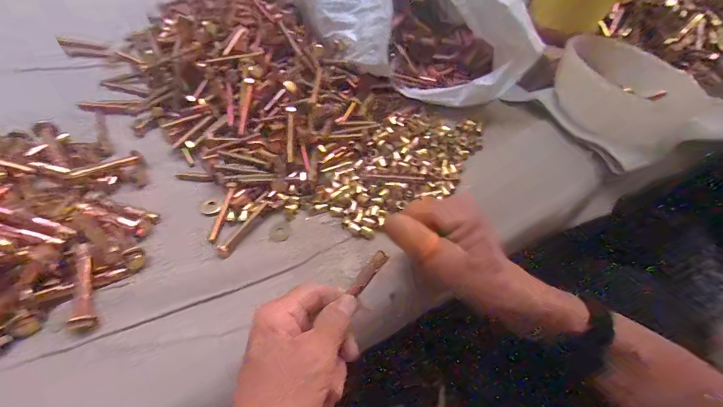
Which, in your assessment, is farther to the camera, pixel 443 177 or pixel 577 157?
pixel 577 157

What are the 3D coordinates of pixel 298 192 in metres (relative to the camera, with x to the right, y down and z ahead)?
(-0.062, -0.011, 0.321)

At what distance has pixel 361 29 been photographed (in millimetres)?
385

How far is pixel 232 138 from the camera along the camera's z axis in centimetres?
34.7

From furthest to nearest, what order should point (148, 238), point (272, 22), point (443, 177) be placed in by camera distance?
point (272, 22) > point (443, 177) > point (148, 238)

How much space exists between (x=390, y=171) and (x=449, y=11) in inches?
8.11

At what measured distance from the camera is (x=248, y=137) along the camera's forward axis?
0.35 m

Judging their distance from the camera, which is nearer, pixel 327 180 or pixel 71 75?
pixel 327 180

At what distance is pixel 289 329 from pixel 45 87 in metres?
0.46

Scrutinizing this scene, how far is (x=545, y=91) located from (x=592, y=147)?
96mm

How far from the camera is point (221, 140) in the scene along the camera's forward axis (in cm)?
34.9

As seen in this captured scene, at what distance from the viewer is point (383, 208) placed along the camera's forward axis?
31.8 centimetres

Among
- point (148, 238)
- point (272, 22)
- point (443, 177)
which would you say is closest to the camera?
point (148, 238)

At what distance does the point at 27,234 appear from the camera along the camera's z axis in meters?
0.25

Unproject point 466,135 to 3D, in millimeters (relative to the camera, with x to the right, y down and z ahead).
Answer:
(125, -80, 387)

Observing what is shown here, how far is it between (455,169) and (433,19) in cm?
18.9

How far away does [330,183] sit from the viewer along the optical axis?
0.34 metres

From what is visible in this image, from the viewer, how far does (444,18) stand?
0.39 metres

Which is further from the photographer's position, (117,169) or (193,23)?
(193,23)

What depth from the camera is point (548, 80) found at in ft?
1.29

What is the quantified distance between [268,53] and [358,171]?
18.4 centimetres

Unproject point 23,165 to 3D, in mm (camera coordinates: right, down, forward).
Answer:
(-302, -34, 293)

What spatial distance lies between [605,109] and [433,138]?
26.5 centimetres
